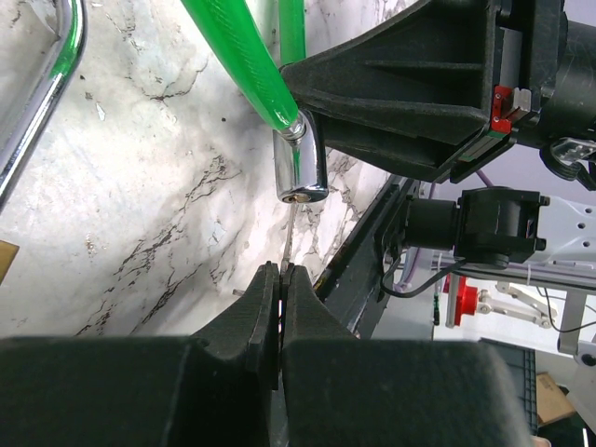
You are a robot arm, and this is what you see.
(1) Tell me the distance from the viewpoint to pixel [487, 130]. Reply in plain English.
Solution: Close to 14.0 centimeters.
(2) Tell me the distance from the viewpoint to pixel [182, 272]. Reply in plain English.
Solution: Close to 14.7 centimeters.
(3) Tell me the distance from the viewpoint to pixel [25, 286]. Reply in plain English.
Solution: Close to 9.6 centimeters.
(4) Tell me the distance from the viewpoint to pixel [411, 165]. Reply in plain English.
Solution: Close to 17.8 centimeters.
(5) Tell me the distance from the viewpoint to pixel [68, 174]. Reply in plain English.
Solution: Close to 10.2 centimeters.
